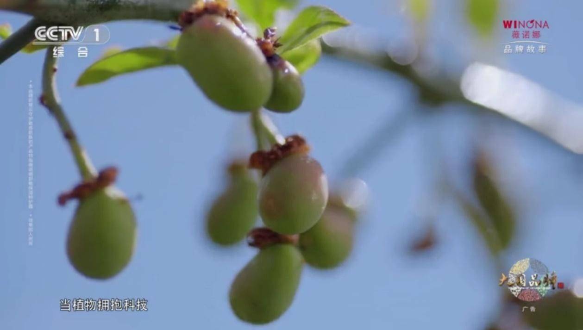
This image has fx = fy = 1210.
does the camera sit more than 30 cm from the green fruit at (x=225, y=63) no
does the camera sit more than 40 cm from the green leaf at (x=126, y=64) no
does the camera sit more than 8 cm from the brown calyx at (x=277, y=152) yes
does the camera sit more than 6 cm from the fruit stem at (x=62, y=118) yes
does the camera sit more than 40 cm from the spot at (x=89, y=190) no
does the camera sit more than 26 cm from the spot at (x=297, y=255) no
